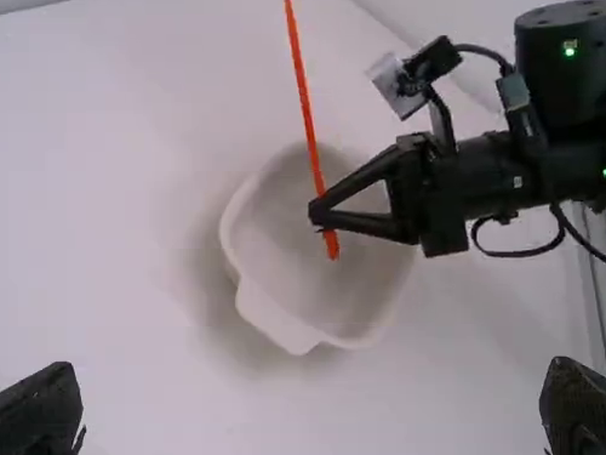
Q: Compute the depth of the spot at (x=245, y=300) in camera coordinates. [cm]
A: 29.1
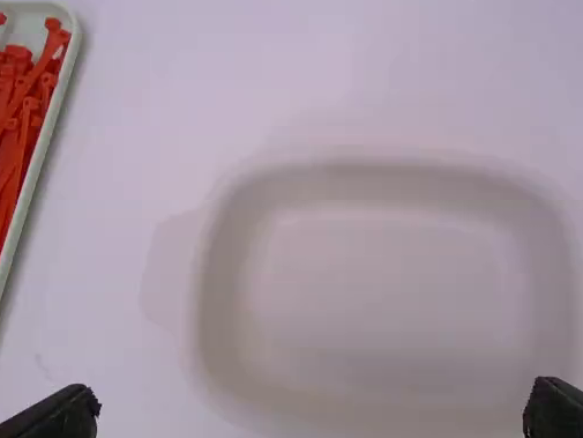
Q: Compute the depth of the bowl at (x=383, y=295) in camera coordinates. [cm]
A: 25.0
